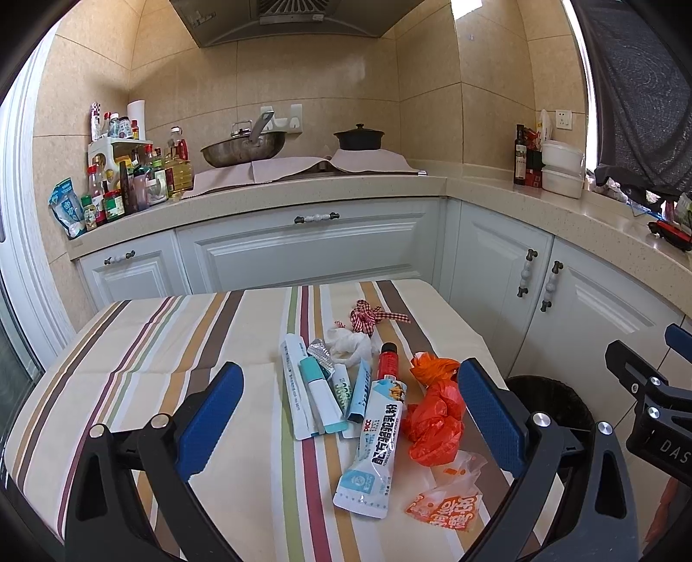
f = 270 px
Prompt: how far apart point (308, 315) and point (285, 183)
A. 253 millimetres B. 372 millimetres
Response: B

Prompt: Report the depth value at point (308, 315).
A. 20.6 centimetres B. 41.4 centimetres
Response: B

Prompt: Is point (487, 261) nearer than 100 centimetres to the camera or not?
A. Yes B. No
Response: A

